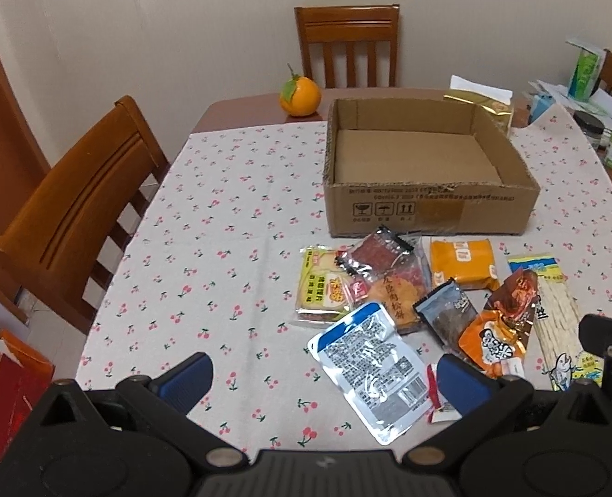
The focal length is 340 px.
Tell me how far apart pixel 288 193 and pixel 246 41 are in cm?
109.9

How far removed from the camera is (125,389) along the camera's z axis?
8.2 centimetres

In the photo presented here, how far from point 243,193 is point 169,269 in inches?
6.10

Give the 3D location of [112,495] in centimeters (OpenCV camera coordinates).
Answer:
(-3.4, 4.1, 4.1)

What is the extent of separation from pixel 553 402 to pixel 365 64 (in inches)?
54.83

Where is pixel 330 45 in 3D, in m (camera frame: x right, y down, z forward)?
(0.083, -0.788, 1.158)

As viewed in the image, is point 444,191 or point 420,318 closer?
point 420,318

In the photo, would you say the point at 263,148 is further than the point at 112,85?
No

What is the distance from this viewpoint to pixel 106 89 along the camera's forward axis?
1346 mm

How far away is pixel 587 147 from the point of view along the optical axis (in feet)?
1.481

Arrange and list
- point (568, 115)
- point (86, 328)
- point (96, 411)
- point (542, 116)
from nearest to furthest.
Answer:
point (96, 411) → point (86, 328) → point (568, 115) → point (542, 116)

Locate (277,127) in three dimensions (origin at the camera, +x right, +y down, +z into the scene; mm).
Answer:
(-54, -228, 617)

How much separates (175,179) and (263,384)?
15.41 inches

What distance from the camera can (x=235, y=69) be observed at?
130.6cm

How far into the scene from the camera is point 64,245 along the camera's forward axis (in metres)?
0.409

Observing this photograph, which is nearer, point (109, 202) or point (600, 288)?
point (600, 288)

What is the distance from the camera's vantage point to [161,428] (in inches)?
2.61

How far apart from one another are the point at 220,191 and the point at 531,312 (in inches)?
17.39

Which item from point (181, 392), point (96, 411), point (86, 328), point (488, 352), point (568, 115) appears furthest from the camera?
point (568, 115)

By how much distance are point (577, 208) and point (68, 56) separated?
197.2 centimetres

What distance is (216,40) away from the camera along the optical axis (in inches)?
47.64

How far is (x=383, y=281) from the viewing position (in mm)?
319

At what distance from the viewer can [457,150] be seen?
1.636 feet
